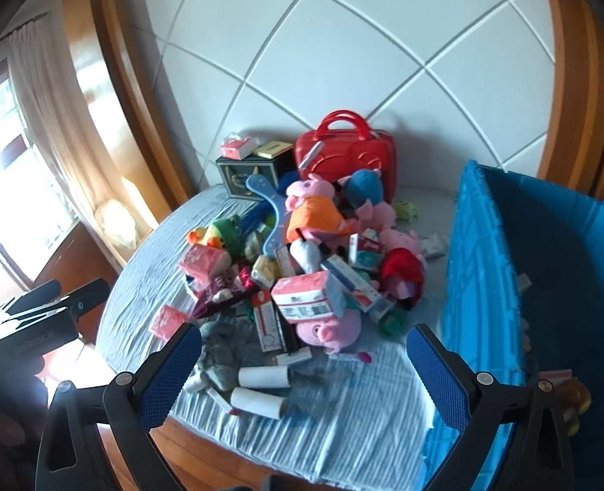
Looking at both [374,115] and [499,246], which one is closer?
[499,246]

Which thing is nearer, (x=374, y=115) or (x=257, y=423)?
(x=257, y=423)

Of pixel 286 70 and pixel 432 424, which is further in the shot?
pixel 286 70

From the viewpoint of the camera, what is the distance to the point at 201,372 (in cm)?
46.2

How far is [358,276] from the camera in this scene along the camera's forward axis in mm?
489

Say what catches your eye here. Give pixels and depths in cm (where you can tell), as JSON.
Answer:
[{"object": "red case", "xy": [346, 158], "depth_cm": 67.0}, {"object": "dark gift box", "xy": [245, 174]}, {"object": "blue crate", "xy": [552, 259]}]

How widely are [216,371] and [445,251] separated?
641mm

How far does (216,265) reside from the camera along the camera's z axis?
0.60m

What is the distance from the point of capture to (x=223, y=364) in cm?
46.0

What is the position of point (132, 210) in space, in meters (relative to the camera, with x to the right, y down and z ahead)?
(-1.216, -0.262, 1.479)

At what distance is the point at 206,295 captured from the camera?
543 millimetres

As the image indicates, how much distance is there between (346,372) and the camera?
0.45 m

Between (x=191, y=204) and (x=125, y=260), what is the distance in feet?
3.24

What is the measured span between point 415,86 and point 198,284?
86.1 cm

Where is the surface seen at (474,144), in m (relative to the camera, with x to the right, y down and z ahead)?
(0.571, -0.340, 0.637)

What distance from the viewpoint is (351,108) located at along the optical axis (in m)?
0.72

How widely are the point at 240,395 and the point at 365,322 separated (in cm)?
30.5

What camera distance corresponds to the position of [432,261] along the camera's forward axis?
593 millimetres
